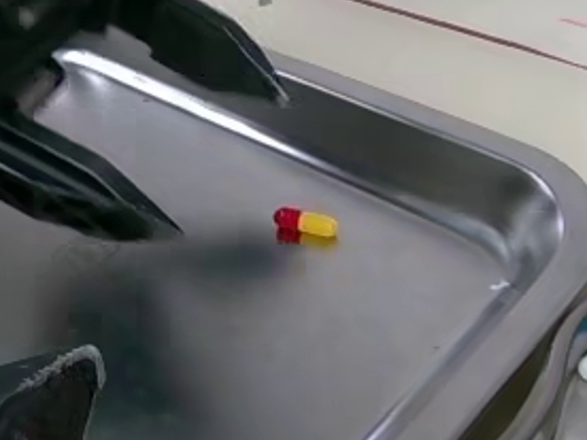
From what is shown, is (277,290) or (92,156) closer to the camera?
(92,156)

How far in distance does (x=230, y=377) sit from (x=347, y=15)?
218 mm

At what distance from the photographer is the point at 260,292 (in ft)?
0.894

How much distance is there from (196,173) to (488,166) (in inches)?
4.45

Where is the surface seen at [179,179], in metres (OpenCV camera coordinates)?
(-0.044, -0.015, 0.324)

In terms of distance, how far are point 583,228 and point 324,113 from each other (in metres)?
0.113

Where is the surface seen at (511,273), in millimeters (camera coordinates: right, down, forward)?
(70, 17, 264)

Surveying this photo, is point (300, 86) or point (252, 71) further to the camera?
point (300, 86)

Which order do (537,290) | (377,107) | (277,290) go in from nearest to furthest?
1. (537,290)
2. (277,290)
3. (377,107)

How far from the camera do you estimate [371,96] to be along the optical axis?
312 mm

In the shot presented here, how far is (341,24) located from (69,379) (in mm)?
333

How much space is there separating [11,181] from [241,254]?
0.268 ft

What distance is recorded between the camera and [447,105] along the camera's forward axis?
0.340 meters

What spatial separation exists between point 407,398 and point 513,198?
0.082 metres

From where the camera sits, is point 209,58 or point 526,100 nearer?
point 209,58

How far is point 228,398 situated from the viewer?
24.0 cm

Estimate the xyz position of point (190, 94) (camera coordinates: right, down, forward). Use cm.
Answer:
(-4.4, -5.3, 36.3)

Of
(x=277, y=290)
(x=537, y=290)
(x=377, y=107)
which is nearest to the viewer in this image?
(x=537, y=290)

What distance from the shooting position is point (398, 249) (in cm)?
28.2

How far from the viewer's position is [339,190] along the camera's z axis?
1.016 feet

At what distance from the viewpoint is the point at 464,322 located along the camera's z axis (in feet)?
0.828

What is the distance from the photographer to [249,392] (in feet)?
0.791

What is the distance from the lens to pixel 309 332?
257 mm
